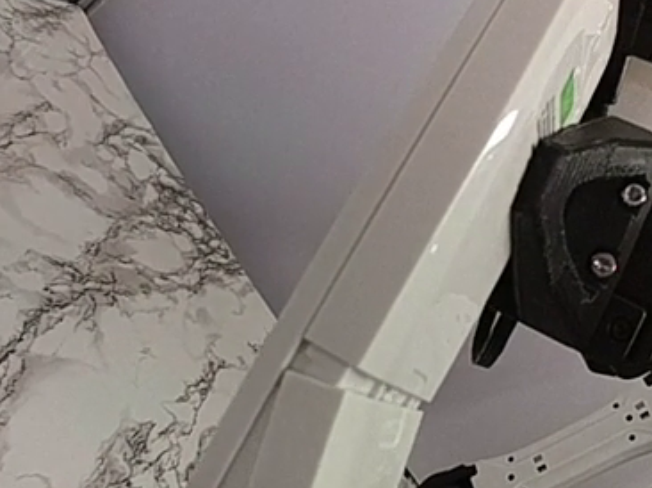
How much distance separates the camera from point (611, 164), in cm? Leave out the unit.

13.0

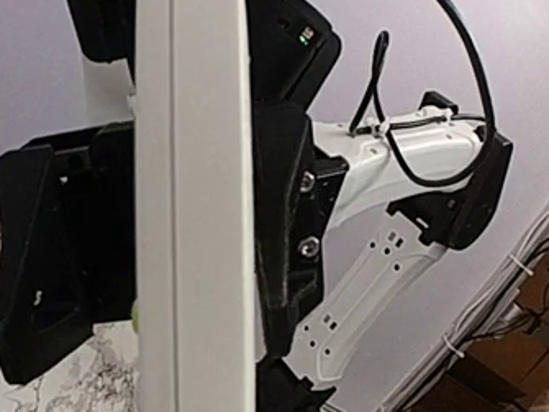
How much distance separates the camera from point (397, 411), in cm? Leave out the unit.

83.8

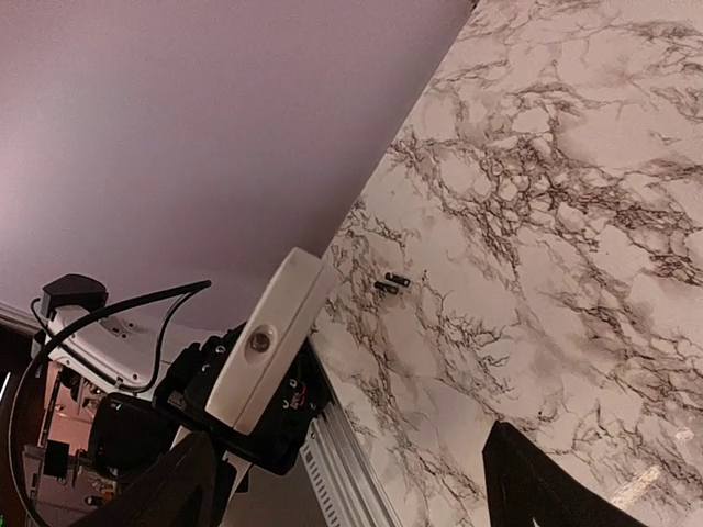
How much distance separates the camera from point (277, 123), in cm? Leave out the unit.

62.9

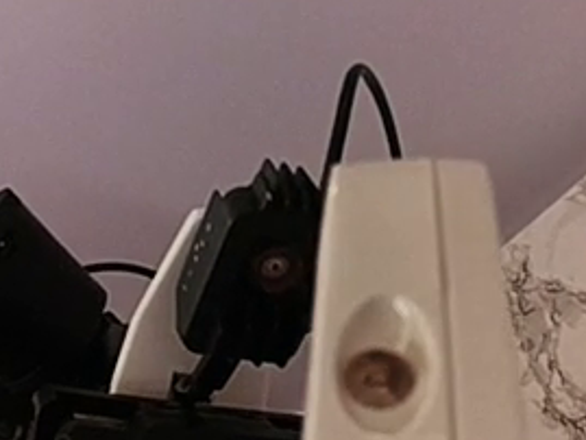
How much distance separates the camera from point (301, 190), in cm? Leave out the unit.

19.7

